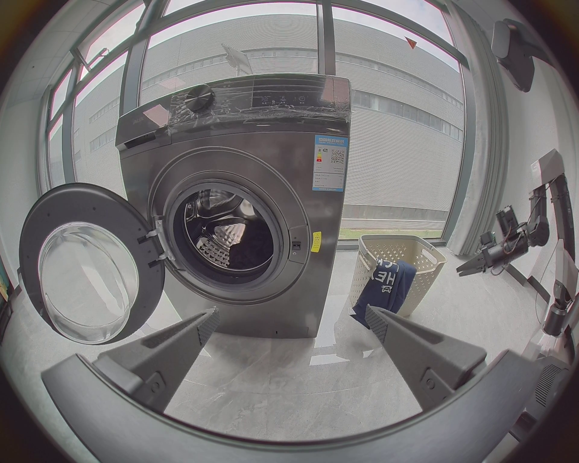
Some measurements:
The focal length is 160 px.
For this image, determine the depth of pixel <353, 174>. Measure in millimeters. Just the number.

1043

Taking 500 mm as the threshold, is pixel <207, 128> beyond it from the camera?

no

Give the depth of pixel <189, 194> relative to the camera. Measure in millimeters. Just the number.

322

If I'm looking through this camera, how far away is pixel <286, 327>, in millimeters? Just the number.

528

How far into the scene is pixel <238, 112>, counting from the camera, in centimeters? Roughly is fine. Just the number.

24

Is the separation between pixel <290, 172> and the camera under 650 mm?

yes

